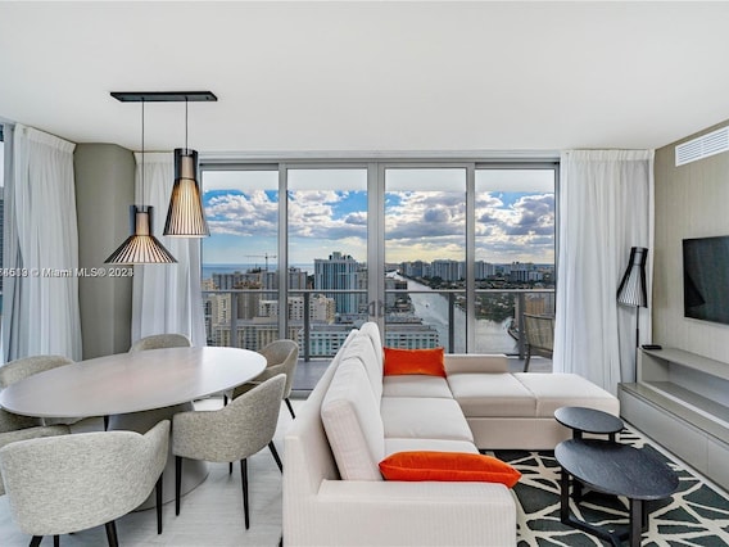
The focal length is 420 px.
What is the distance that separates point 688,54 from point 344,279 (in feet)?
11.2

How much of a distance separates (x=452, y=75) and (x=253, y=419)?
236 cm

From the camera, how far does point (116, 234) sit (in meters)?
4.25

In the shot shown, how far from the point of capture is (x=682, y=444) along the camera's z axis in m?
2.95

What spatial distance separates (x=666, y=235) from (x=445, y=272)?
7.15 feet

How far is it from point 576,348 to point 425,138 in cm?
262

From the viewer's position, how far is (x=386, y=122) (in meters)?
3.47

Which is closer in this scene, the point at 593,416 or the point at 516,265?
the point at 593,416

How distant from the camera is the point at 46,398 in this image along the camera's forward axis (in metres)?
2.21

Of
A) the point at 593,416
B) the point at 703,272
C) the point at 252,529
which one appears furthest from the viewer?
the point at 703,272

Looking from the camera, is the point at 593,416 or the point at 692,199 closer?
the point at 593,416

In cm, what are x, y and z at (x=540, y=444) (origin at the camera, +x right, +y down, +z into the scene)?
(134, 130, 310)

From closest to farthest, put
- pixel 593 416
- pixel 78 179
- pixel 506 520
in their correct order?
1. pixel 506 520
2. pixel 593 416
3. pixel 78 179

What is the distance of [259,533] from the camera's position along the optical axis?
2244mm

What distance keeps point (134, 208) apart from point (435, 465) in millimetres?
2395

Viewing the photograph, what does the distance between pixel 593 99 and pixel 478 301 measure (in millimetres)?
2375

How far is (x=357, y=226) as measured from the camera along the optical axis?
463 cm

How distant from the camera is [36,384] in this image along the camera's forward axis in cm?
248

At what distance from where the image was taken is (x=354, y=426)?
5.71ft

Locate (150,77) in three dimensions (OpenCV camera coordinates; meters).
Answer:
(-1.34, -1.23, 2.67)

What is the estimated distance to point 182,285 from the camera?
447 cm

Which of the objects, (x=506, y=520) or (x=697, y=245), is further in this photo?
(x=697, y=245)

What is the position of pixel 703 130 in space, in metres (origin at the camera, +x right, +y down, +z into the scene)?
(2.93, -1.23, 3.47)
